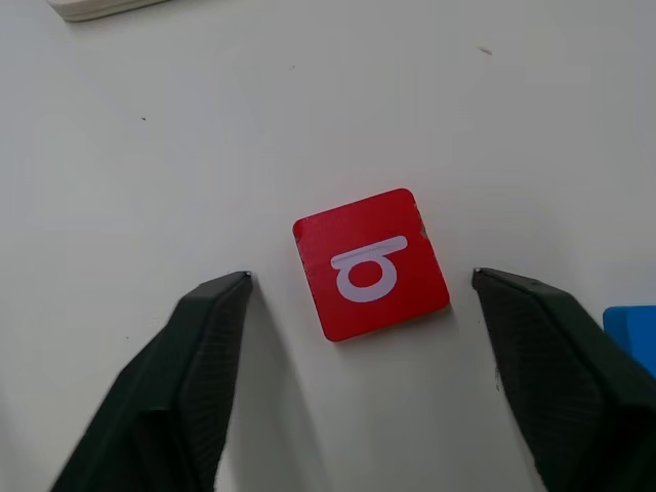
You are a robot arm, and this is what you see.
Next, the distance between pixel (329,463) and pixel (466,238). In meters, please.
0.067 meters.
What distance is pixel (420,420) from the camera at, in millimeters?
97 millimeters.
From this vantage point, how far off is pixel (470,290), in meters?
0.105 meters.
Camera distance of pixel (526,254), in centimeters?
10.7 centimeters.
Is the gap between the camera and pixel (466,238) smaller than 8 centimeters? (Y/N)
N.
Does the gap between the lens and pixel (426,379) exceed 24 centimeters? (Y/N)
N.
